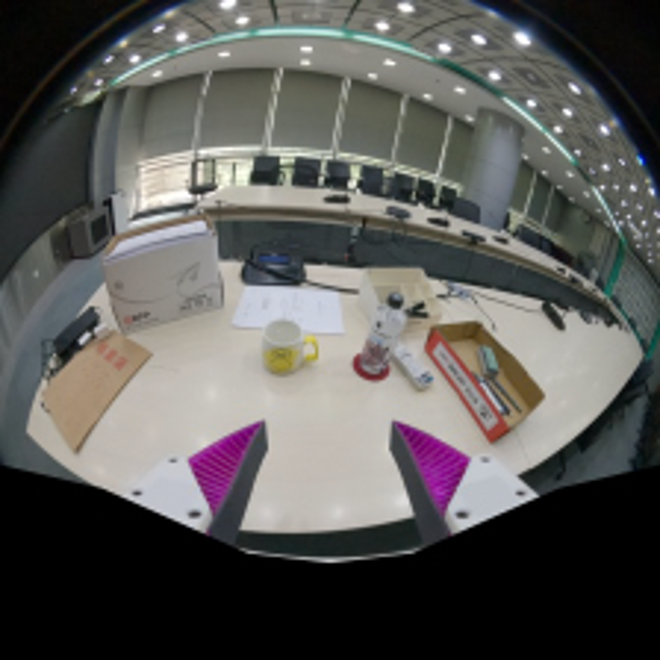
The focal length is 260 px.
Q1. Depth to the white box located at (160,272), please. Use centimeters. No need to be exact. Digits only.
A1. 50

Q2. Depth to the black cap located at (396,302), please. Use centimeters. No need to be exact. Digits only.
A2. 46

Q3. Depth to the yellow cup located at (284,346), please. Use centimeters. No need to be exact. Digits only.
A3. 48

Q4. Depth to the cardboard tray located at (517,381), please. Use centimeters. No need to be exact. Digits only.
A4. 59

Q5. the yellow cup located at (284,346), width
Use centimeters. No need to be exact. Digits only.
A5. 11

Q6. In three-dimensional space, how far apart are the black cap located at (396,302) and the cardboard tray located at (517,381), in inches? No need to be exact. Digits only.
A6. 19

